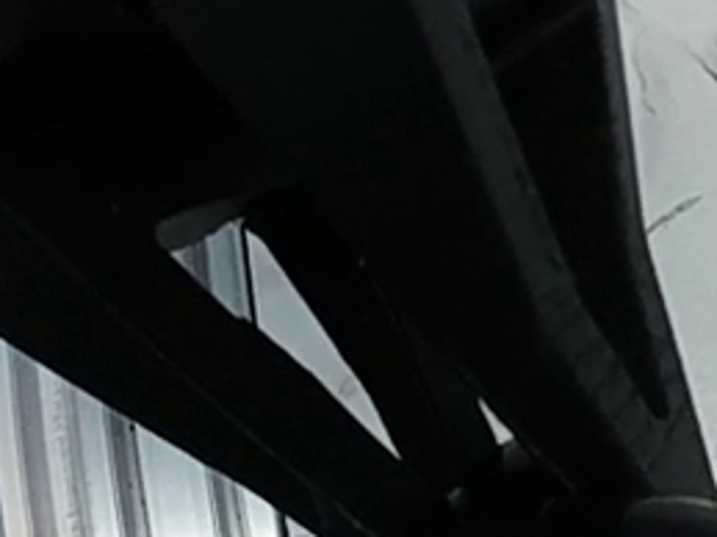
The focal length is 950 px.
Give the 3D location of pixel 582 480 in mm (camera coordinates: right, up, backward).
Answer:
(20, -20, -85)

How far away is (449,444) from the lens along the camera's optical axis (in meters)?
0.11

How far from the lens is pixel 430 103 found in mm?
70

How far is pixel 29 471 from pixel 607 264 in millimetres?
230

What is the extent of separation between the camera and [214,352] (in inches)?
3.69

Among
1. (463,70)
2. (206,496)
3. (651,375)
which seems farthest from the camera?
(206,496)

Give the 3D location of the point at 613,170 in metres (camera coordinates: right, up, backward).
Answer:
(0.027, 0.010, -0.099)

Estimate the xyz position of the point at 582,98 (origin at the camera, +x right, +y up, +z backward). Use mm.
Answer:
(24, 19, -101)

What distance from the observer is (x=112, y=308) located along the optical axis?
0.09 m

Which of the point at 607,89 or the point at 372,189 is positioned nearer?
the point at 372,189

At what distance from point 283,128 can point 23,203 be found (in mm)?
30

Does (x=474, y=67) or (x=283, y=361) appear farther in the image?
(x=283, y=361)

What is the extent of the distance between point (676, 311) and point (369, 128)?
0.21m

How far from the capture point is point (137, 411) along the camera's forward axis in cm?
9.7

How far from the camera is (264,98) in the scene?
73 millimetres

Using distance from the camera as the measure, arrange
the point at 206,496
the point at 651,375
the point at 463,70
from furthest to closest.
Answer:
the point at 206,496 → the point at 651,375 → the point at 463,70

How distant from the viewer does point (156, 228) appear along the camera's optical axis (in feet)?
0.32

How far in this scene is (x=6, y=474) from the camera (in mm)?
279

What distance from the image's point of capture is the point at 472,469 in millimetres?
103

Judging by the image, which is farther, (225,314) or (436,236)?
(225,314)

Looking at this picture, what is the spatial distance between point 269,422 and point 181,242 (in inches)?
0.95

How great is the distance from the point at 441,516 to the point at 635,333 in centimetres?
2.8

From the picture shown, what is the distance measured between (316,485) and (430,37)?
0.05 metres
